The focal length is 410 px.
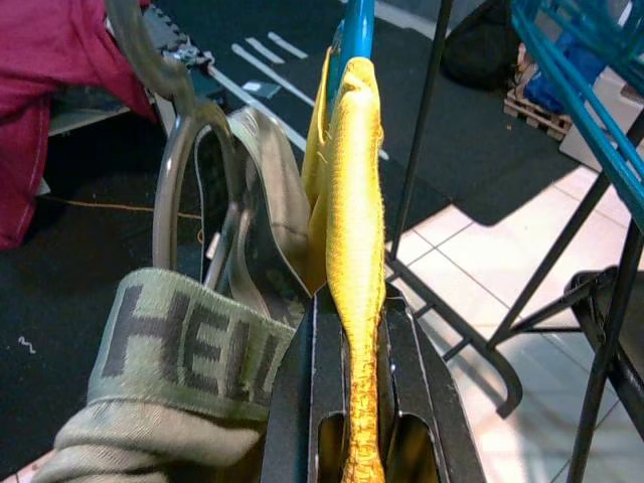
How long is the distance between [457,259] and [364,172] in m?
0.962

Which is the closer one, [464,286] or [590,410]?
[590,410]

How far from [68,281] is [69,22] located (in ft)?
1.965

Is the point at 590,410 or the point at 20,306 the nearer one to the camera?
the point at 590,410

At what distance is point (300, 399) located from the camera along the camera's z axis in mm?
67

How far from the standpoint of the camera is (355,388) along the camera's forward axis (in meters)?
0.073

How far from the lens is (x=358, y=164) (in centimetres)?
9.4

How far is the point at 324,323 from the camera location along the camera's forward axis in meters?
0.077

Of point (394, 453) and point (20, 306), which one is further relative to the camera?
point (20, 306)

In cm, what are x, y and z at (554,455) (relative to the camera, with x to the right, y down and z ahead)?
(43.0, 40.2, 76.3)

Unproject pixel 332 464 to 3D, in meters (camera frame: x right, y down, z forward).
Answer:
(0.001, 0.035, 0.064)

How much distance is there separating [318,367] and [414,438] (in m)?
0.019

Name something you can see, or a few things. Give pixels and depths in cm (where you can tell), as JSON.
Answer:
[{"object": "khaki garment", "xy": [181, 342]}, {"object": "yellow cloth", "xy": [354, 242], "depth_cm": 8.6}]

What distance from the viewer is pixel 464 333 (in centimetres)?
77.7

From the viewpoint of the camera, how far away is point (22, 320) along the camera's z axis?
0.837 meters

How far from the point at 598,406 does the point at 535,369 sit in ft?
1.008

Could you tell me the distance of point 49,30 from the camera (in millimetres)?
924

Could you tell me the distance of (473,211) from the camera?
1.107m
